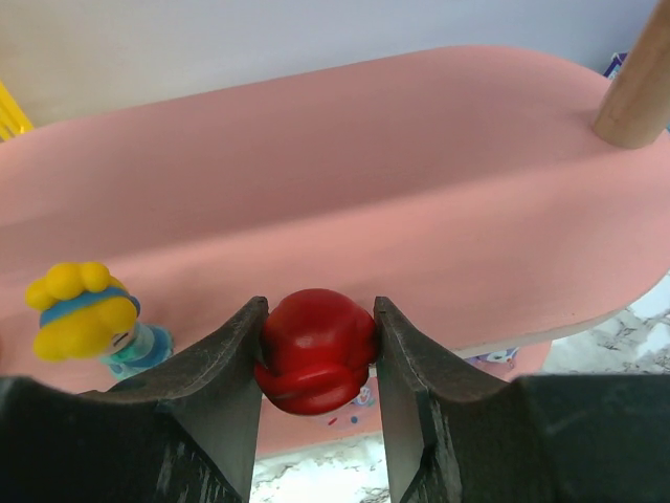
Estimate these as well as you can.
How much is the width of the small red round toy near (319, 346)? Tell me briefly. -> Edge to edge, the small red round toy near (319, 346) spans 3 cm.
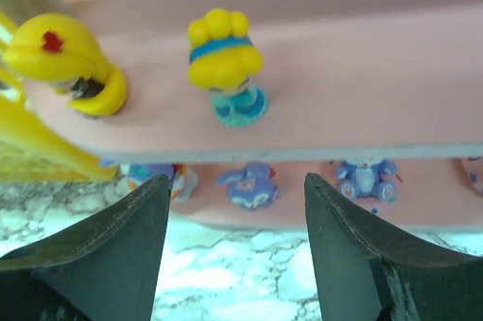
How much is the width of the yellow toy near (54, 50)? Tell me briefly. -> Edge to edge, the yellow toy near (54, 50) spans 3 cm.
